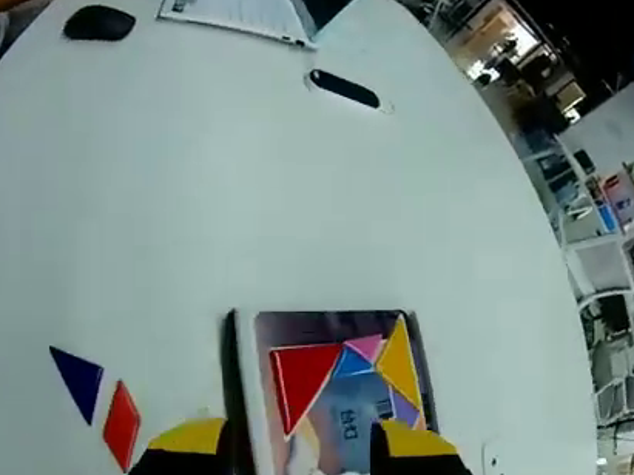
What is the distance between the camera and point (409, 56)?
71.7cm
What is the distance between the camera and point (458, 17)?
373.3cm
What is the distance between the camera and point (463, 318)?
34.9cm
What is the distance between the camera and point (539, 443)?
33.9cm
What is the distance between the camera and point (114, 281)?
19.2cm
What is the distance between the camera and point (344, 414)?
20.8cm
